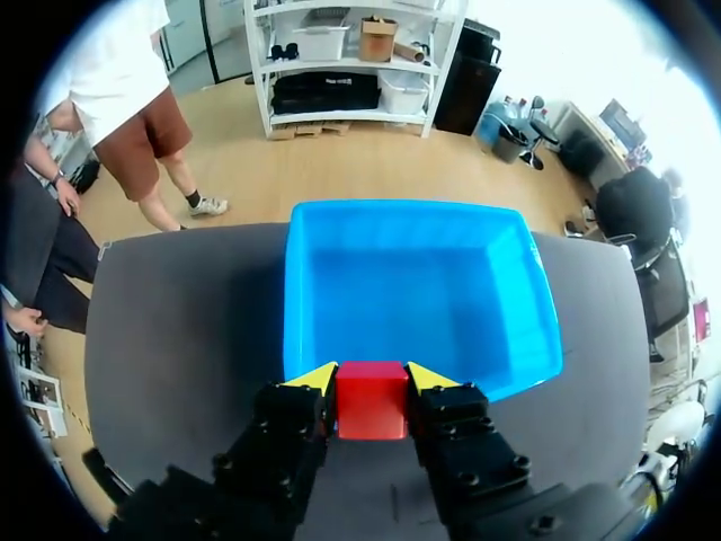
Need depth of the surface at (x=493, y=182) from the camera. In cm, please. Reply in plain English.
I'd say 134.0 cm.

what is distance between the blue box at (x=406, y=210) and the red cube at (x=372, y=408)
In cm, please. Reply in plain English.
I get 15.5 cm.

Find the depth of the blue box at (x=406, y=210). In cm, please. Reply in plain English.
19.3 cm or so.

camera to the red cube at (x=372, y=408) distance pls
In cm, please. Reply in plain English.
Its depth is about 9.1 cm.

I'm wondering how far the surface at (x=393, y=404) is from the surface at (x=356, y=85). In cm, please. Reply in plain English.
About 167.1 cm, straight-line.

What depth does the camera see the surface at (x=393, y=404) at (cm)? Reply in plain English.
Maybe 9.2 cm.

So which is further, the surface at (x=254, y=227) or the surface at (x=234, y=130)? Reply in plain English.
The surface at (x=234, y=130) sits farther back.

